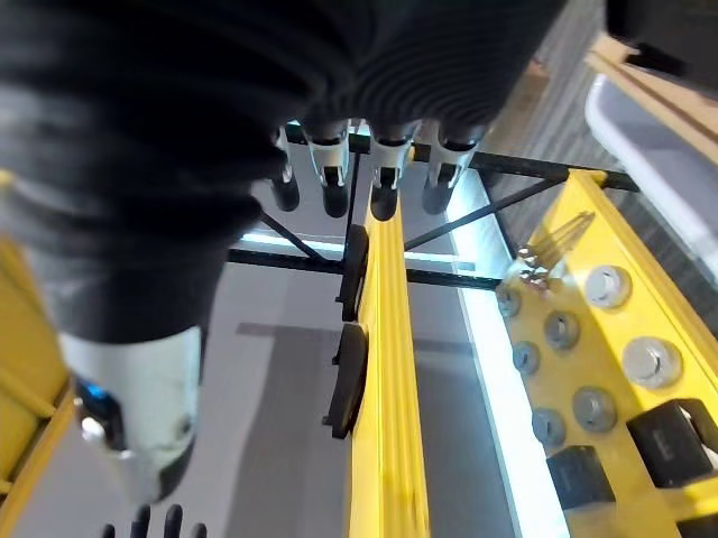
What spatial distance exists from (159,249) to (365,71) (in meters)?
0.056

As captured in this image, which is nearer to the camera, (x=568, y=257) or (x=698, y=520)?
(x=698, y=520)

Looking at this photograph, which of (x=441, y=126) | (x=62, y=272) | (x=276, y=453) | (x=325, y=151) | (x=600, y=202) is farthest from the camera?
(x=276, y=453)

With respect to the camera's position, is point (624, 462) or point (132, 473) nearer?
point (132, 473)

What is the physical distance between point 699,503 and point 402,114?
0.548 m

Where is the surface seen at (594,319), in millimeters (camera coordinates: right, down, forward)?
(404, 54, 570)

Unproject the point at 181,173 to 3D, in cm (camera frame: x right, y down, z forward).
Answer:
(-2.9, -2.0, 6.3)

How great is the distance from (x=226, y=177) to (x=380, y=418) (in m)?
0.333

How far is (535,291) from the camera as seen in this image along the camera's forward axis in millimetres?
725

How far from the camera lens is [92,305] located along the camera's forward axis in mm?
72

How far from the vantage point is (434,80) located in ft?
0.262

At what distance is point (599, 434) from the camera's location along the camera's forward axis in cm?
52.3

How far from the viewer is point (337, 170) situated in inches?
8.34

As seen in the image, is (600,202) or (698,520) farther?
(600,202)

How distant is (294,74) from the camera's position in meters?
0.064

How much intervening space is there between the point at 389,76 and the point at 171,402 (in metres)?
0.101

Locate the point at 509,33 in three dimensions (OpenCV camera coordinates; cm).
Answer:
(3.4, -5.2, 7.2)

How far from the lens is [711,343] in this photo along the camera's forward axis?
43.4 cm

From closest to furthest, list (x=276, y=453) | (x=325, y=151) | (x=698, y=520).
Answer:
(x=325, y=151) → (x=698, y=520) → (x=276, y=453)

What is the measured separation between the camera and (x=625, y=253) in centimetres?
53.4

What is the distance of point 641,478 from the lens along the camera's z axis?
1.459ft

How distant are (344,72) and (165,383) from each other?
86 mm

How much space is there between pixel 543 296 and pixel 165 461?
74.0 centimetres
